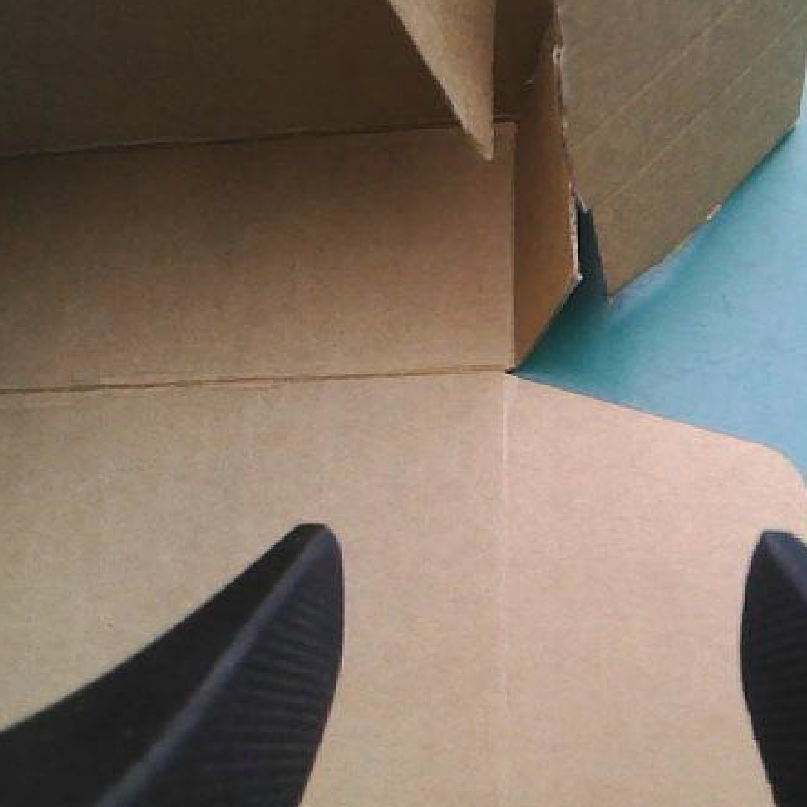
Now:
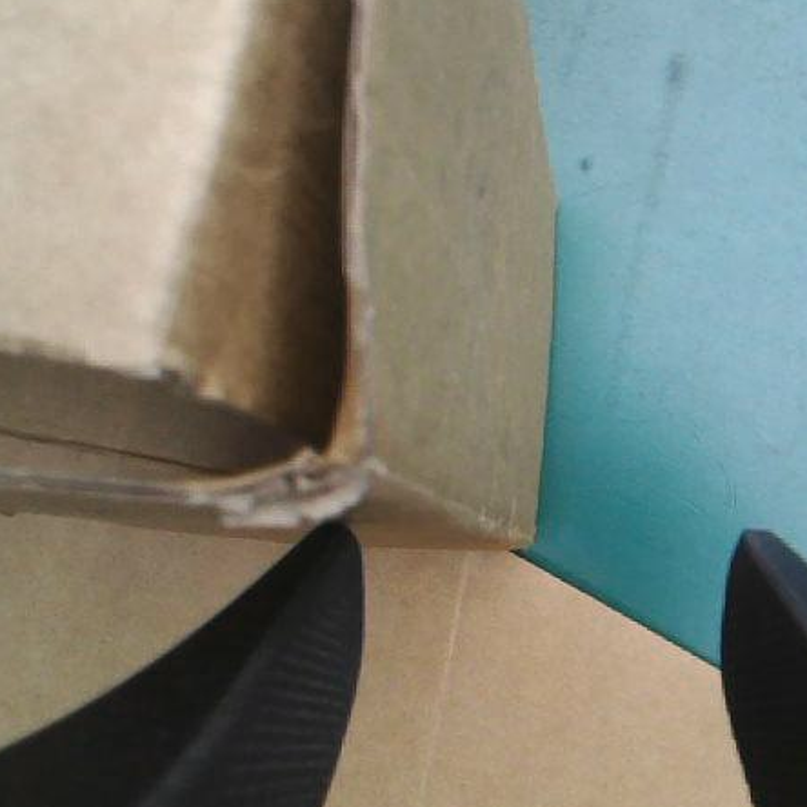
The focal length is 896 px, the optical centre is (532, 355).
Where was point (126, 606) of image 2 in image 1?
[253, 502]
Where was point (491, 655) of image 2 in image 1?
[561, 474]
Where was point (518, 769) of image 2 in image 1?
[603, 561]
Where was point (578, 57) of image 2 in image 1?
hidden
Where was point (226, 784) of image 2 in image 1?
on the gripper
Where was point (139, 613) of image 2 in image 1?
[265, 506]
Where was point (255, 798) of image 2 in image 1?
on the gripper
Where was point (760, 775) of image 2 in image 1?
on the gripper
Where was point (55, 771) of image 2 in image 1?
on the gripper
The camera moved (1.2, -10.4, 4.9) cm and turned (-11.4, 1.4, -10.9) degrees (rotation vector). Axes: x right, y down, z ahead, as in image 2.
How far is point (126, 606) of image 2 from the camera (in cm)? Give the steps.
In image 1: (253, 502)
Lens distortion: small
With the camera's turn undone = (253, 502) rotated by (11.4, -1.4, 10.9) degrees = (225, 267)
Parallax in y = 267 - 606 = -339 px
Pixels from centre = 267 - 355 = -88 px
Depth = (focal length × move down - pixels from centre × move ahead) / parallax = (896 × (-10.4) - (-88) × 4.9) / (-339) = (-9318.4 - (-431.2)) / (-339) = -8887.2 / (-339) = 26.2 cm
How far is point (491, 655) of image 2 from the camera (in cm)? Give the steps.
In image 1: (561, 474)
Lens distortion: small
With the camera's turn undone = (561, 474) rotated by (11.4, -1.4, 10.9) degrees = (533, 297)
Parallax in y = 297 - 655 = -358 px
Pixels from centre = 297 - 355 = -58 px
Depth = (focal length × move down - pixels from centre × move ahead) / parallax = (896 × (-10.4) - (-58) × 4.9) / (-358) = (-9318.4 - (-284.2)) / (-358) = -9034.2 / (-358) = 25.2 cm
